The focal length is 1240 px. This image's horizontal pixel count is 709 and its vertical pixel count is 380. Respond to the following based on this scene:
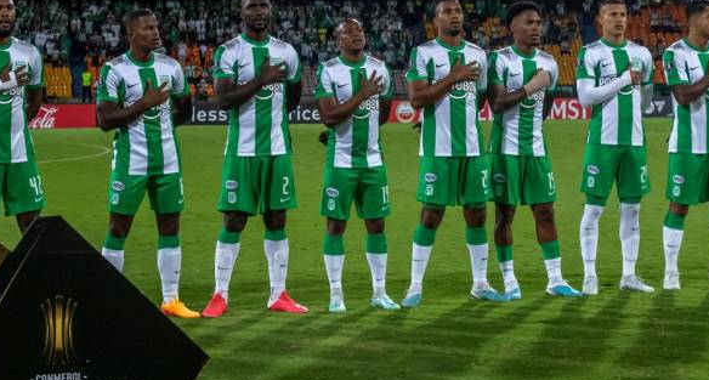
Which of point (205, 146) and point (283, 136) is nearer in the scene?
point (283, 136)

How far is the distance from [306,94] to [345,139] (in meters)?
26.4

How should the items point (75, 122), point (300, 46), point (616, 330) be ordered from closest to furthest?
1. point (616, 330)
2. point (75, 122)
3. point (300, 46)

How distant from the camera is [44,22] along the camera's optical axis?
39021 millimetres

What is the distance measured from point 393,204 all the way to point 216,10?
24.7 m

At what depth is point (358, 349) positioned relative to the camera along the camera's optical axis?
7.87 metres

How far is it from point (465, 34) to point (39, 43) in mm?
13801

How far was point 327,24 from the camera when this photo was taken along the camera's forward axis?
41343 millimetres

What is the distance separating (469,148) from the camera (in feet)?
32.4

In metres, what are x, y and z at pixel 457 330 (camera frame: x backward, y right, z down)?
(-8.50, 0.69, 0.95)

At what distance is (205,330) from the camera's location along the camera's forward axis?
8.55 metres

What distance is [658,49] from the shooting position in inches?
1657

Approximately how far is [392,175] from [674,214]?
407 inches

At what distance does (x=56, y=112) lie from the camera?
3215 cm

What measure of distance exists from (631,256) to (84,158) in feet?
51.0

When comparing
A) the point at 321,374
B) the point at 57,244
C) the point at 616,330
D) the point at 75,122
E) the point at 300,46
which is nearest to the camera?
the point at 57,244

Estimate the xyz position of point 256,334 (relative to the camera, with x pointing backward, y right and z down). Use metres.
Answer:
(-8.40, -0.66, 0.98)

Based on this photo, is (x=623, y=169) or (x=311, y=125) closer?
(x=623, y=169)

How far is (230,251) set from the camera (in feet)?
31.0

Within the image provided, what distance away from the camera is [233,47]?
9.37 metres

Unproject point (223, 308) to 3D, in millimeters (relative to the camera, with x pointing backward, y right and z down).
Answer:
(-9303, -981, 895)

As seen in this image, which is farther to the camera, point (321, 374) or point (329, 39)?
point (329, 39)

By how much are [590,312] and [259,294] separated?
2789mm
